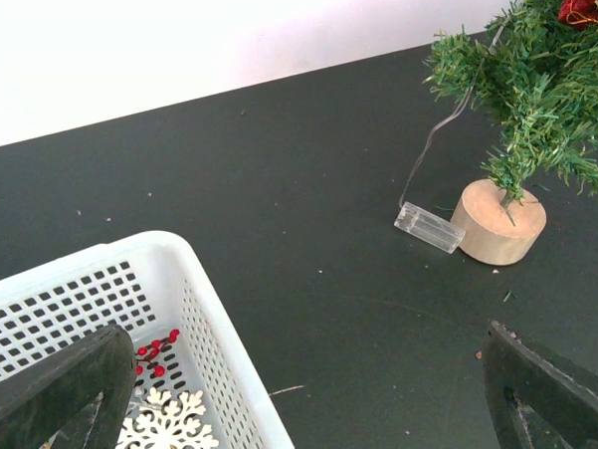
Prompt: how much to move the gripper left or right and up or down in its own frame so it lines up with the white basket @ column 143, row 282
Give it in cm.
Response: The sideways and vertical offset from the gripper's axis to the white basket @ column 143, row 282 is 14.9 centimetres to the left and 13.3 centimetres down.

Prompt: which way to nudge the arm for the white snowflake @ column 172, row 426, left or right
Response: Looks like left.

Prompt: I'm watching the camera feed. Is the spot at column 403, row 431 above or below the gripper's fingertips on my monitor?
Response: The spot at column 403, row 431 appears below the gripper's fingertips in the image.

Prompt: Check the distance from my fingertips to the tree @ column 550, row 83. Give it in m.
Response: Looks like 0.309 metres.

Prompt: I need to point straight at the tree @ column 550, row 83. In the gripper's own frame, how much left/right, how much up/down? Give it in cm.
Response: To center the tree @ column 550, row 83 on the tool axis, the gripper moves 18.5 centimetres to the right and 3.3 centimetres up.

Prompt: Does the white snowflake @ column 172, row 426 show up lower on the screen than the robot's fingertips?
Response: Yes.

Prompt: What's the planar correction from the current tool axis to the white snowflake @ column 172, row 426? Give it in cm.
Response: Move 11.5 centimetres to the left and 22.8 centimetres down.

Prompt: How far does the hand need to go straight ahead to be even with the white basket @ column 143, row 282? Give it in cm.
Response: 20.9 centimetres along the approach axis.

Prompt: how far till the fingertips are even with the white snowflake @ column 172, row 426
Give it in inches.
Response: Approximately 5.5 inches.

